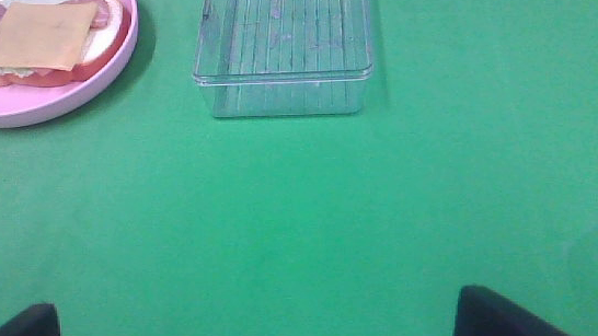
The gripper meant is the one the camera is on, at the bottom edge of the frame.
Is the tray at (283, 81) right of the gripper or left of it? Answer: right
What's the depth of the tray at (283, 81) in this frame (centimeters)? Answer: 40.2
